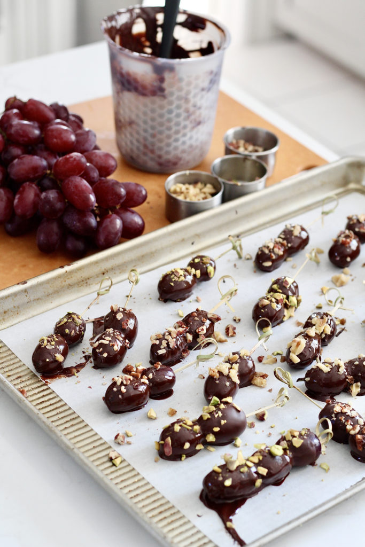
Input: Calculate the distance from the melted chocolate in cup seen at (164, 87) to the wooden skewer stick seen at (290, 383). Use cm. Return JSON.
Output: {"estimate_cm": 29.1}
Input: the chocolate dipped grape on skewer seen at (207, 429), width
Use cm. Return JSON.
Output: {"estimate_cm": 2.5}
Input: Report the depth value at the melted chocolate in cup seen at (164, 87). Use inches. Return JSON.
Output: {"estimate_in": 34.1}
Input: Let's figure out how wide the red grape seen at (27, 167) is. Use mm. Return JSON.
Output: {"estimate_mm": 21}
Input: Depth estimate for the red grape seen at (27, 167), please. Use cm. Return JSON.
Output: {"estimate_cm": 82.1}
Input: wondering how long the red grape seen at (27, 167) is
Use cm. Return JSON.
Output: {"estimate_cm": 3.1}
